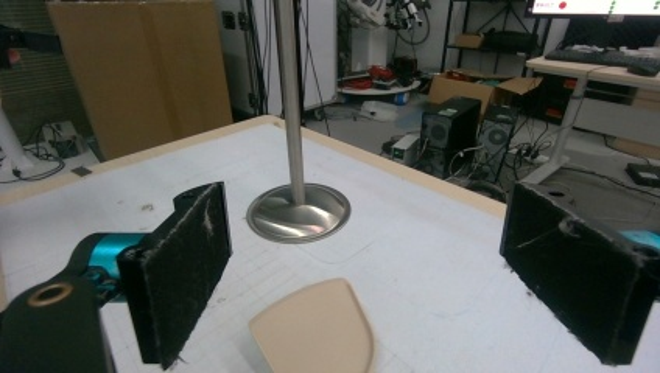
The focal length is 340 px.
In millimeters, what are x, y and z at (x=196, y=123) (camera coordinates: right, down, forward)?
(-825, -388, 2097)

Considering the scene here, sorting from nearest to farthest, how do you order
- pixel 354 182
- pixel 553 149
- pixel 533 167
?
pixel 354 182 < pixel 553 149 < pixel 533 167

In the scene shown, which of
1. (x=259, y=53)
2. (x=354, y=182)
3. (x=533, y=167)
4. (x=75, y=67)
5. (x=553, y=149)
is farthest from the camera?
(x=259, y=53)

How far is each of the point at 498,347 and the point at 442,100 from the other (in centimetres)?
262.9

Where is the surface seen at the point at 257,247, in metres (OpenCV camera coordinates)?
(-0.090, 0.077, 0.421)

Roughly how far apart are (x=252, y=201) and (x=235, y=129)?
383mm

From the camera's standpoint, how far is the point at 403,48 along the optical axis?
3.501 metres

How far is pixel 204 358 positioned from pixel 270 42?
2.259 m

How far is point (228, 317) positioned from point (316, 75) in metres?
2.664

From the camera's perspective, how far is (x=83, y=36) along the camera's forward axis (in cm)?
160.6

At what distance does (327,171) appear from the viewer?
1.932 ft

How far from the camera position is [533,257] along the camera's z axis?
3.17 inches

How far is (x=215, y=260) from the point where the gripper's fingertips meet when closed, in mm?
48

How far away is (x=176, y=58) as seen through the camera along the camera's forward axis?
6.156ft

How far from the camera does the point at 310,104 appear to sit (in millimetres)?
2808

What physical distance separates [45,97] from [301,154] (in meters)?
2.458

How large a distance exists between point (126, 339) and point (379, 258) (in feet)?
0.880

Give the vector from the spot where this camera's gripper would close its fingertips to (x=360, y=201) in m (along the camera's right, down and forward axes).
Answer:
(0.037, 0.017, 0.396)

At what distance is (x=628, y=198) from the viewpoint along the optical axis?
1.650m

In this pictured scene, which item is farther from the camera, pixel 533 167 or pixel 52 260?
pixel 533 167

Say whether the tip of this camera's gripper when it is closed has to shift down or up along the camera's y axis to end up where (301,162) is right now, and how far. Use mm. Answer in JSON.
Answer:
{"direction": "up", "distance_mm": 38}

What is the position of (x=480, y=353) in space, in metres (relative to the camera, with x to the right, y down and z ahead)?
(0.132, 0.147, 0.294)

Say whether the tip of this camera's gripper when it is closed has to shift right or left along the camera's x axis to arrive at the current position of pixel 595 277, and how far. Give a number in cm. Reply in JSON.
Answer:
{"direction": "right", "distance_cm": 4.1}

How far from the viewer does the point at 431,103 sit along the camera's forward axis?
279.7 centimetres

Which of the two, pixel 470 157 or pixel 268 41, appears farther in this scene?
pixel 268 41

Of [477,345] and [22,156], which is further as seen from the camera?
[22,156]

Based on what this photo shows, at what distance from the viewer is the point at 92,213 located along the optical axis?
497 millimetres
